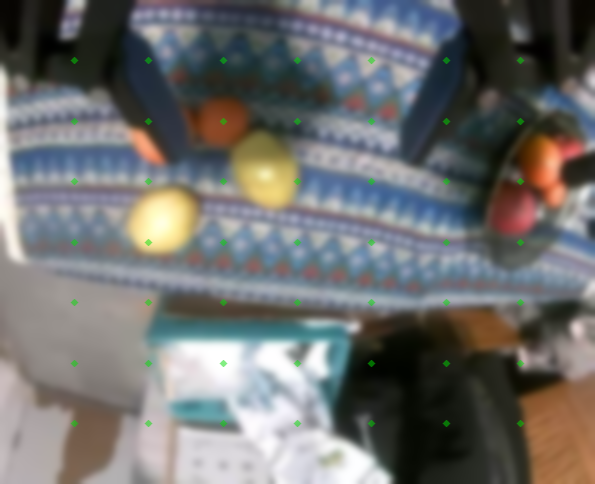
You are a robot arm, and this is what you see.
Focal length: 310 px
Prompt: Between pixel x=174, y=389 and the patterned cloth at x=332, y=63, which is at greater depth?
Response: pixel x=174, y=389

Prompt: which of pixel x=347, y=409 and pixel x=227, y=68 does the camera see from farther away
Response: pixel x=347, y=409

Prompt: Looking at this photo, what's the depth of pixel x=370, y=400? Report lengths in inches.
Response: 23.2 in

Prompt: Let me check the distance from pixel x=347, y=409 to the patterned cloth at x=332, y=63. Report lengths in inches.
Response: 23.8 in

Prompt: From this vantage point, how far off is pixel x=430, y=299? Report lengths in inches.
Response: 17.2 in

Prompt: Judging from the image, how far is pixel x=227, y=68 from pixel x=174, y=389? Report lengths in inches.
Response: 17.4 in

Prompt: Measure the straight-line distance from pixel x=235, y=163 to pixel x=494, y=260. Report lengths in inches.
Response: 13.6 in

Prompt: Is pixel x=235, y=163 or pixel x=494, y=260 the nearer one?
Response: pixel x=235, y=163

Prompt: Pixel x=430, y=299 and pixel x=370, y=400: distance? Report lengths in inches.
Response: 11.7 in

